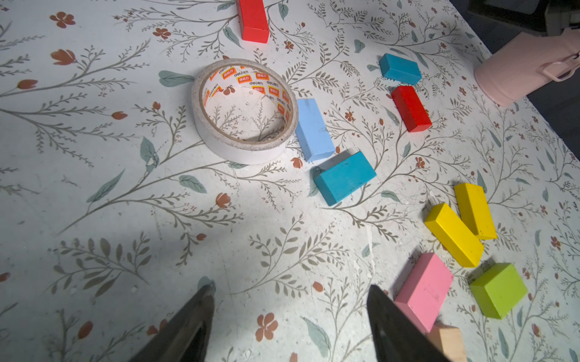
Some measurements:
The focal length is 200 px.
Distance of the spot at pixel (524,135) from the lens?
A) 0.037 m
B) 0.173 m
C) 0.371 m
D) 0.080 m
C

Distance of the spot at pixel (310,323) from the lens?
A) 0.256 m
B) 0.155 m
B

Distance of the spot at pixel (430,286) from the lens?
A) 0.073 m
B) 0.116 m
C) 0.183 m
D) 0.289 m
C

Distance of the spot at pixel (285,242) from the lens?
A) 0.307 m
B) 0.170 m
B

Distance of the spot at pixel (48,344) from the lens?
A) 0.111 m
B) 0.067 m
A

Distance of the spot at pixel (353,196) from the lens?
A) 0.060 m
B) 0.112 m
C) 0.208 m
C

